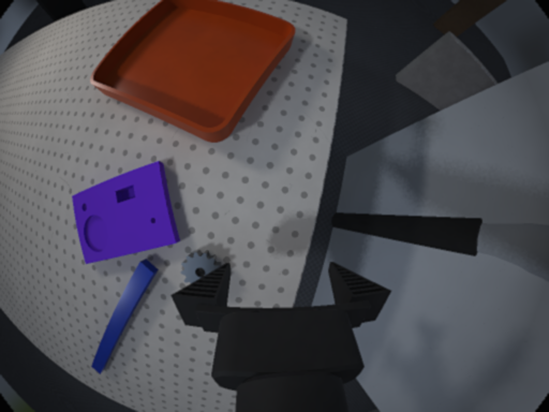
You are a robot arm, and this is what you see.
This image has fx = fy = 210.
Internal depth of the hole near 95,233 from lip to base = 0.4 centimetres
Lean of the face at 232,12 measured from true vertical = 2 deg
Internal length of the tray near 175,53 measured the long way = 19.5 centimetres
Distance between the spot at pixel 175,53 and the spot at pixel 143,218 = 19.5 centimetres
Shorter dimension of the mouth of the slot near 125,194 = 1.3 centimetres
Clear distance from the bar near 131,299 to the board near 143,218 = 0.9 centimetres
